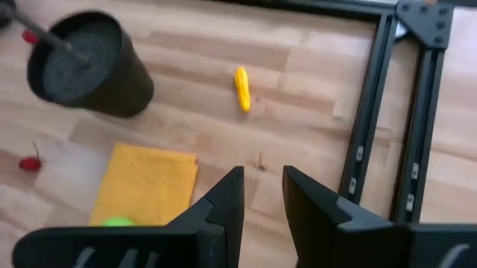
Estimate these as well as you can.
**If the gripper has to reach the dark pot at (x=85, y=63), which way should it move vertically in the image, up or down?**
up

**Relative to the yellow cloth at (x=145, y=184), tell me if the cherry is right or left in the image.**
left

**On which side of the gripper's jaws does the dark pot at (x=85, y=63) appear in the photo, left or right?**
left

**In this photo, which way must the dark pot at (x=85, y=63) travel vertically to reach the yellow cloth at (x=145, y=184): up or down?**
down

**Suppose the gripper extends 500 mm forward. Do the fingertips end up beyond the point level with the dark pot at (x=85, y=63)? Reply YES or NO.**
YES

**When the cherry is moved to the dark pot at (x=85, y=63), is the motion up or down in the image?**
up

